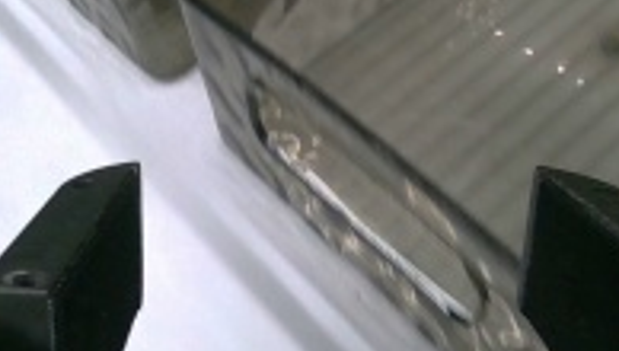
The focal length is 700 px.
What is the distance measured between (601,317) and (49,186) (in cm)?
20.5

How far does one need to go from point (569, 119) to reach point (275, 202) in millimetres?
105

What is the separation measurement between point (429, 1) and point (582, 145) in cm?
8.4

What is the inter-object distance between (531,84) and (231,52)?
0.122 metres

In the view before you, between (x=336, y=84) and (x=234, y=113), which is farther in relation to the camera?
(x=336, y=84)

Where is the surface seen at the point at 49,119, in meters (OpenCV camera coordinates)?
(-0.101, -0.022, 0.262)

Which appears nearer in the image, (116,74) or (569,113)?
(569,113)

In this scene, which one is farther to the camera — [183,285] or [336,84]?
[336,84]

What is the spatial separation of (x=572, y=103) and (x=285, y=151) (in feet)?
0.361

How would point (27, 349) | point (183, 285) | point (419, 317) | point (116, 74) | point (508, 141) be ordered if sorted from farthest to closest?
point (116, 74), point (508, 141), point (183, 285), point (419, 317), point (27, 349)

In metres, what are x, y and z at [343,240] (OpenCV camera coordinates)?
(0.010, 0.020, 0.211)

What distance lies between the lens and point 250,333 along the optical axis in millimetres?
210

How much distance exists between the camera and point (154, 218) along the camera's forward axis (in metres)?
0.234

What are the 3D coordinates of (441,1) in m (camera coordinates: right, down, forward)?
(0.052, -0.069, 0.278)

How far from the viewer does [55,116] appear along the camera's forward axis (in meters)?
0.262

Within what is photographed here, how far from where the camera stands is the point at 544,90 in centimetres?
25.1

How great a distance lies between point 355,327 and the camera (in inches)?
8.20

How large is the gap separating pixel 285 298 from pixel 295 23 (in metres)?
0.097

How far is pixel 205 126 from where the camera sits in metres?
0.254

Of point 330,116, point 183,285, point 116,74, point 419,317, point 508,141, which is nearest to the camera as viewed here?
point 330,116

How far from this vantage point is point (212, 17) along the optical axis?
177mm

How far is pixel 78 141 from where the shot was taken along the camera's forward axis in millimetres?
255

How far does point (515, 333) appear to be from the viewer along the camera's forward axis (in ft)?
0.507
